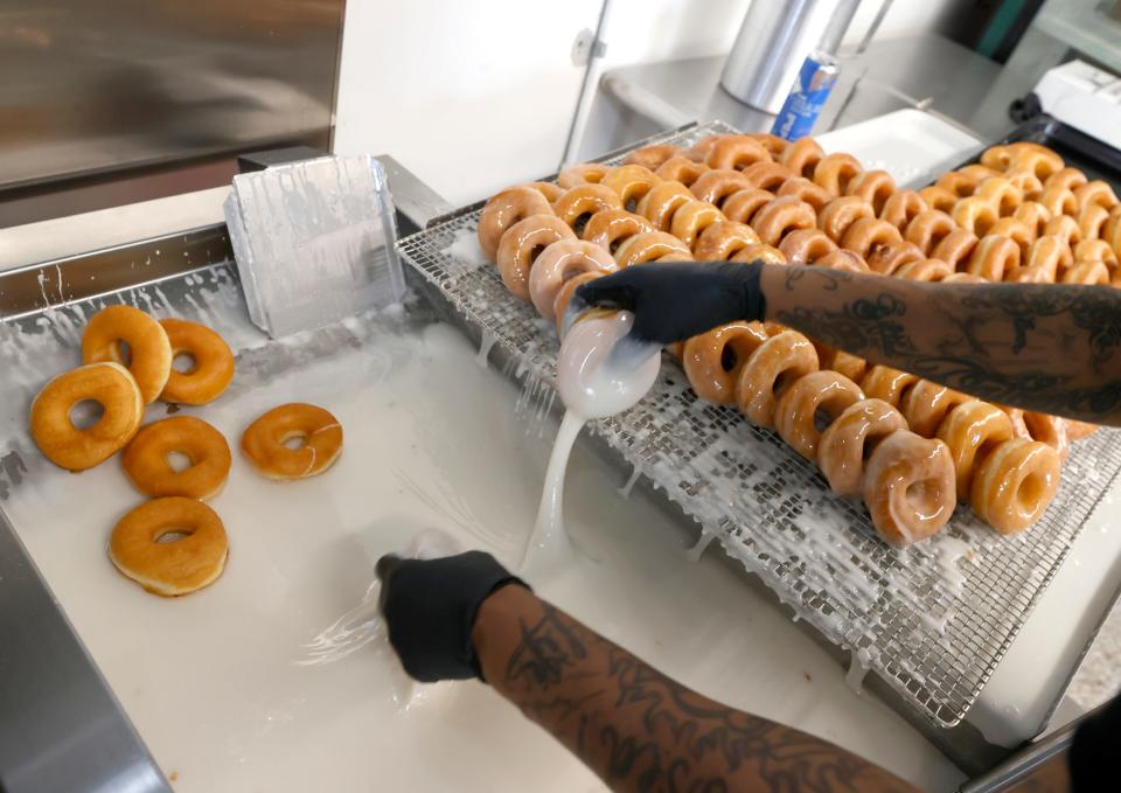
closer to camera (the blue beverage can seen at 807,96 vs the glazed doughnut seen at 169,556)	the glazed doughnut
the glazed doughnut seen at 169,556 breadth	4 inches
the black nitrile glove seen at 679,297 / the glazed doughnut seen at 169,556 distance	18 inches
the blue beverage can seen at 807,96 grip opening	2 inches
